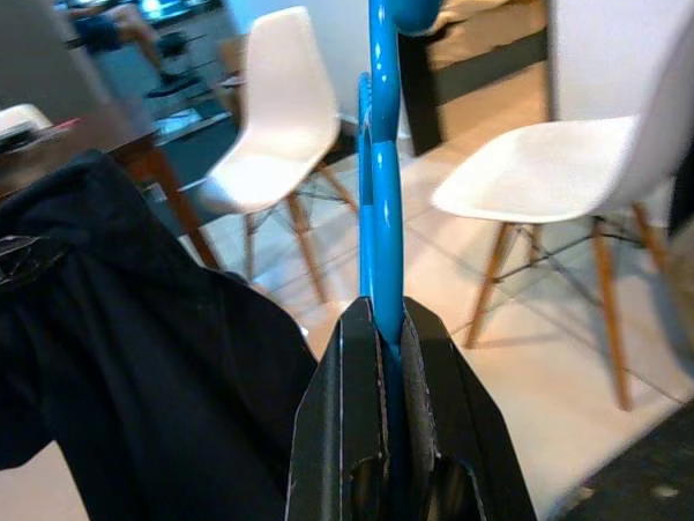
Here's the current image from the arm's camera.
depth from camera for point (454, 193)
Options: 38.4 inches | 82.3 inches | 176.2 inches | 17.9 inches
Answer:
38.4 inches
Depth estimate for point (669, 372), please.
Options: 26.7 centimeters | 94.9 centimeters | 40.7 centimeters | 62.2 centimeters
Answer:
94.9 centimeters
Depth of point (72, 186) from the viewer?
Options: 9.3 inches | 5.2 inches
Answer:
9.3 inches
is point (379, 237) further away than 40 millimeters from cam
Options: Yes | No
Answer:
Yes
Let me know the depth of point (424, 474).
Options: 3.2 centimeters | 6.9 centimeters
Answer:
6.9 centimeters
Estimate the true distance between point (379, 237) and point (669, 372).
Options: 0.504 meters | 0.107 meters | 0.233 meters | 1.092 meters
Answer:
1.092 meters
